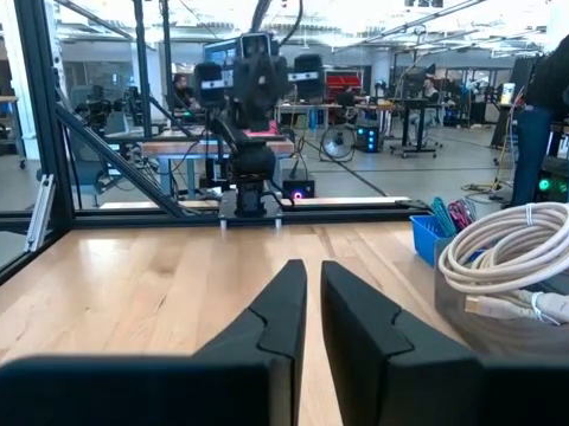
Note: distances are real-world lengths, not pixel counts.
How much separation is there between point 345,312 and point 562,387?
0.049m

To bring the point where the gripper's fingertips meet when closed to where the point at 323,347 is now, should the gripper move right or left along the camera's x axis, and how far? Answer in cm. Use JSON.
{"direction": "right", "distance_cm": 3.1}

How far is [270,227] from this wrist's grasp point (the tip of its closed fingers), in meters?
0.645

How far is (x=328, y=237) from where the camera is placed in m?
0.707

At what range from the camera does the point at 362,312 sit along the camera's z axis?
75mm

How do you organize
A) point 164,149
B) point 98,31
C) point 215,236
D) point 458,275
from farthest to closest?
1. point 98,31
2. point 164,149
3. point 215,236
4. point 458,275

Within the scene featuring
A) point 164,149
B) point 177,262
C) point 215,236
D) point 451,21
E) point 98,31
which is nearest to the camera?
point 177,262

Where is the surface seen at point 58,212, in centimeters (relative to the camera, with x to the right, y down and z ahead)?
(-43.0, -0.1, 72.1)

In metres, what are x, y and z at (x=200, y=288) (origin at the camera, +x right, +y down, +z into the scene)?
(-0.114, 0.102, 0.521)

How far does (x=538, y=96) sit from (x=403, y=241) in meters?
2.759

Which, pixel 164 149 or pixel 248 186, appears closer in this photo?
pixel 248 186

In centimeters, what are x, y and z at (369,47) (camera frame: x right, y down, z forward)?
(94.6, -185.1, 429.6)

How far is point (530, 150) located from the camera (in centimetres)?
294.5

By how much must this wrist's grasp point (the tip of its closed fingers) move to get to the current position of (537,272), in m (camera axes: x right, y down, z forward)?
(0.211, 0.034, 0.225)

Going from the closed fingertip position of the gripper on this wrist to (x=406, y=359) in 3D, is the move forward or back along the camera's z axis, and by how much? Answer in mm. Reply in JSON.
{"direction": "back", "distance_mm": 51}

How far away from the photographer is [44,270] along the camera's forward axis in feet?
1.853

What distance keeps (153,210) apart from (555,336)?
2.268 feet

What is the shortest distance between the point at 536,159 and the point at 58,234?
3294 mm

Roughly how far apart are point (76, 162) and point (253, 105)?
47.6 cm

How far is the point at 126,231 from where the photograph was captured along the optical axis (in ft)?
2.395

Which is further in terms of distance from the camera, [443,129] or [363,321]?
[443,129]

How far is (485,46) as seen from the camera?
4352 millimetres

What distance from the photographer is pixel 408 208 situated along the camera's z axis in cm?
82.4

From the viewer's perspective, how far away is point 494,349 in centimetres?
36.9

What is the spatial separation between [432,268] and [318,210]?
0.298 m

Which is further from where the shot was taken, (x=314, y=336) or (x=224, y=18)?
(x=224, y=18)

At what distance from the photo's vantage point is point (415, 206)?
0.834m
